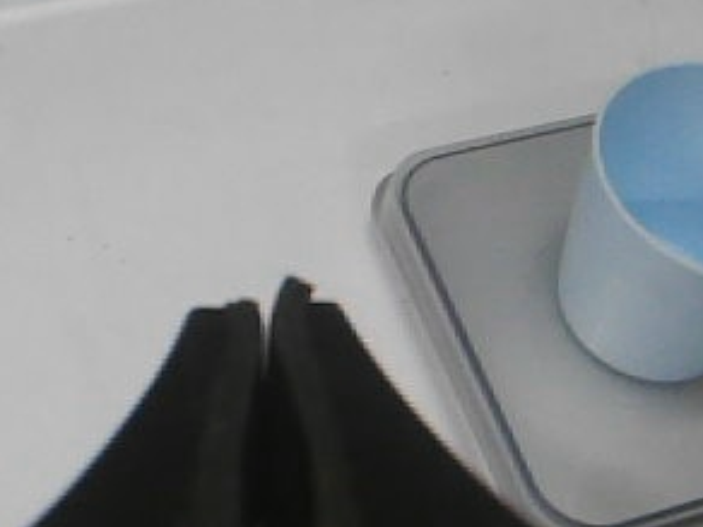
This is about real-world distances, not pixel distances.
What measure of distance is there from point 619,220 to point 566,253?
0.060 m

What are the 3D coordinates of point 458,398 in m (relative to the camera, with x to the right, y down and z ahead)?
(0.034, 0.043, 0.395)

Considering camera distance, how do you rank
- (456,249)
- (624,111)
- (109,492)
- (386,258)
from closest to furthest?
(109,492), (624,111), (456,249), (386,258)

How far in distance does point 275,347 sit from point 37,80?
0.383 metres

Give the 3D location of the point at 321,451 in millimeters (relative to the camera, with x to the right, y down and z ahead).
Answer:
(-2, 13, 87)

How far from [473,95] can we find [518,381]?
0.480 feet

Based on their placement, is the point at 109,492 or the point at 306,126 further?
the point at 306,126

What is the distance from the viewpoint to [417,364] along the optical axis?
41.9 centimetres

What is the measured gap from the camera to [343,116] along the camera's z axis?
18.51 inches

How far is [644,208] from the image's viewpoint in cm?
38.3

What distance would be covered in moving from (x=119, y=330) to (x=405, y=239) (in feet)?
0.340

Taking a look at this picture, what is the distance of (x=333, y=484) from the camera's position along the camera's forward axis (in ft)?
0.268

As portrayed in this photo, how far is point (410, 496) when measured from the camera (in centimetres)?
8.0

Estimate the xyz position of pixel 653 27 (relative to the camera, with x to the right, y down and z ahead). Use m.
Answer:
(0.130, -0.102, 0.516)

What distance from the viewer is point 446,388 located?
16.33 inches

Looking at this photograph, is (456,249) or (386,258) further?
(386,258)

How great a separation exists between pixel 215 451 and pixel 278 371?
16 mm

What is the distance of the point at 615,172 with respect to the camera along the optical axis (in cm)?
36.0

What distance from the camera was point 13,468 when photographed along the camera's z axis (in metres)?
0.383

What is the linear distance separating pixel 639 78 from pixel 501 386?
10.5cm

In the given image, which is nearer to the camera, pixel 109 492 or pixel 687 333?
pixel 109 492

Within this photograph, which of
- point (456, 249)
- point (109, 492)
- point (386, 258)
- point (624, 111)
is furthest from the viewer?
point (386, 258)

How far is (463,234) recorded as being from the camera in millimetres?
406
